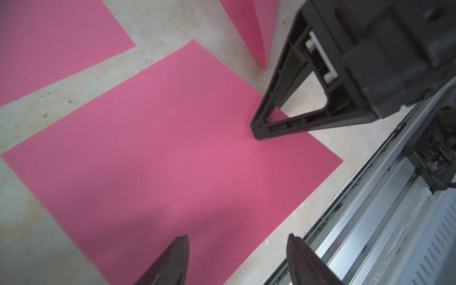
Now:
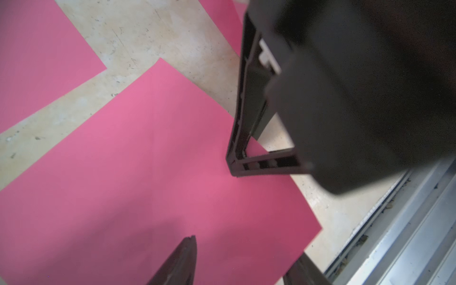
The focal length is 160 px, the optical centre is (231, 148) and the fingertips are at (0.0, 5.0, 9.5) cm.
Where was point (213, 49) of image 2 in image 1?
[230, 43]
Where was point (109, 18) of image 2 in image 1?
[137, 0]
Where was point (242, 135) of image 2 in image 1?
[271, 103]
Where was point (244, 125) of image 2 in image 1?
[275, 95]
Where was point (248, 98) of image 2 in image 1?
[284, 74]
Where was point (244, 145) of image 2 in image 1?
[270, 112]
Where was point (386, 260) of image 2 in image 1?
[354, 220]
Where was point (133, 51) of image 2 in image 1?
[160, 34]
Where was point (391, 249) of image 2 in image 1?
[357, 212]
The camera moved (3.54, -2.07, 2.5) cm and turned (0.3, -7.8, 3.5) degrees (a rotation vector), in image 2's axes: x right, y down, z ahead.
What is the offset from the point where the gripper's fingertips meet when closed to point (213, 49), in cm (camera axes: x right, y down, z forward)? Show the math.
Match in image 1: (230, 43)
Lens distortion: small
Without the rotation = (230, 43) rotated by (-0.3, 7.8, -3.5) degrees = (245, 43)
Disparity in x = 245 - 213 = 32 px
Pixels from centre = 245 - 231 = 14 px
Depth = (focal length * move right - pixels from centre * move ahead) / disparity = (160 * 3.54 - 14 * 2.5) / 32 = (566.4 - 35) / 32 = 531.4 / 32 = 16.6 cm
Right of the camera ~ -1.9 cm
Down from the camera ~ -9.6 cm
Offset = (right, down, depth) - fingertips = (-1.9, -9.6, 16.6) - (0.0, 5.0, 9.5) = (-1.9, -14.6, 7.1) cm
Between the fingers? no
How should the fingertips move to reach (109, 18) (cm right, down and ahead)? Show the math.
Match in image 1: (137, 0)
Lens distortion: small
Without the rotation = (137, 0) rotated by (-0.3, 7.8, -3.5) degrees = (157, 17)
Disparity in x = 157 - 109 = 48 px
Pixels from centre = 157 - 231 = -74 px
Depth = (focal length * move right - pixels from centre * move ahead) / disparity = (160 * 3.54 - (-74) * 2.5) / 48 = (566.4 - (-185)) / 48 = 751.4 / 48 = 15.7 cm
Right of the camera ~ -12.0 cm
Down from the camera ~ -12.0 cm
Offset = (right, down, depth) - fingertips = (-12.0, -12.0, 15.7) - (0.0, 5.0, 9.5) = (-12.0, -17.0, 6.2) cm
Between the fingers? no
